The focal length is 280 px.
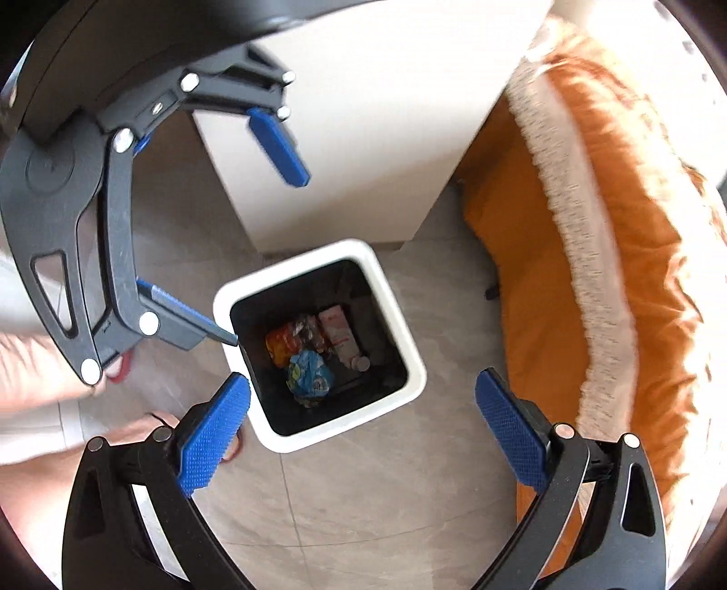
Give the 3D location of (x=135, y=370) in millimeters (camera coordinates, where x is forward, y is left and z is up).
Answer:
(507, 559, -177)

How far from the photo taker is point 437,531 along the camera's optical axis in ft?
1.608

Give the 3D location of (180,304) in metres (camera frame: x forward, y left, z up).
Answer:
(0.087, 0.066, -0.002)

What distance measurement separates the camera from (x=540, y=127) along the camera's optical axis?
291mm

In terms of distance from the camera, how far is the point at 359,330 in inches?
23.18

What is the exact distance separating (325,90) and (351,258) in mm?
206

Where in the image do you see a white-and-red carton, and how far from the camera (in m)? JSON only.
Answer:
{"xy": [343, 338], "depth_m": 0.585}

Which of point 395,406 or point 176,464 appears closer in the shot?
point 176,464

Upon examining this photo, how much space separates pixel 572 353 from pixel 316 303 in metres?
0.456

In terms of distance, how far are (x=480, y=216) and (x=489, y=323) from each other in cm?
27.9

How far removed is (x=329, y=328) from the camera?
0.586m

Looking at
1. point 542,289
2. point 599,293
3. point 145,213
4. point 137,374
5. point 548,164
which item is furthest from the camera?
point 145,213

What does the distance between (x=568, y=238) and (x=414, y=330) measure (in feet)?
1.313

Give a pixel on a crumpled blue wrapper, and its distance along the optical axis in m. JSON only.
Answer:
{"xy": [311, 375], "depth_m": 0.463}

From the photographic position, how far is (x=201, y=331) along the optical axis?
0.321 ft

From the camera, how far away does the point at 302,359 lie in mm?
480

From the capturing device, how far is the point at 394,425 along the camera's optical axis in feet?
1.846

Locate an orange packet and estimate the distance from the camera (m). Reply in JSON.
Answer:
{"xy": [282, 343], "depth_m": 0.503}

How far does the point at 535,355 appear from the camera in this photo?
0.422 metres

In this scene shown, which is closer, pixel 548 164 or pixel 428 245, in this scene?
pixel 548 164
